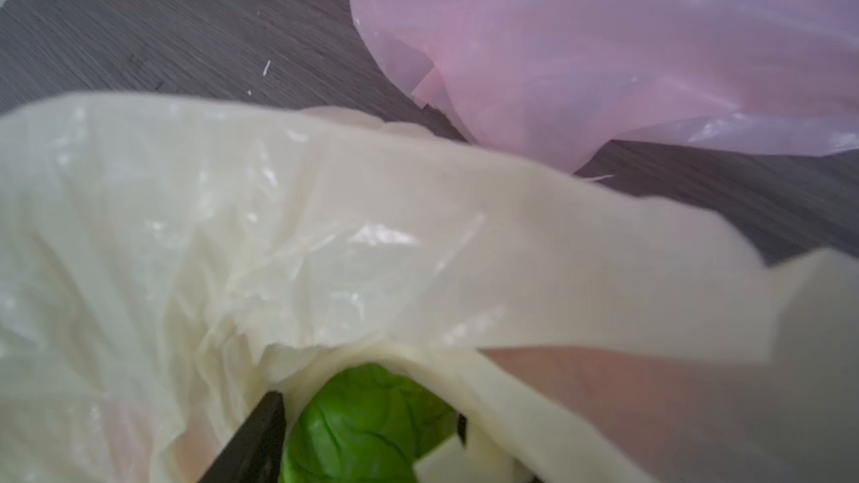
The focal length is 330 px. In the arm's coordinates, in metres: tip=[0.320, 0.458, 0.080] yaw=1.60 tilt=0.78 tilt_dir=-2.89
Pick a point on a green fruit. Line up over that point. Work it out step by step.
Green fruit: at (356, 458)
Where the gripper would land: (383, 406)
Gap right in the picture ~ -0.005 m
Gap up in the picture ~ -0.010 m
Picture right, in the arm's axes = (cos(yaw), sin(yaw)) = (cos(1.60), sin(1.60)) = (-0.029, 1.000)
Picture up, in the arm's axes = (-sin(yaw), cos(yaw)) = (-1.000, -0.029)
Move = gap right * picture right + gap up * picture up = -0.005 * (-0.029, 1.000) + (-0.010) * (-1.000, -0.029) = (0.010, -0.005) m
Goal = tip + move = (0.320, 0.458) + (0.010, -0.005) = (0.330, 0.453) m
Length of the move = sqrt(0.010**2 + (-0.005)**2) = 0.011 m
Lined up before moving (within 0.02 m)? 0.011 < 0.02, so yes
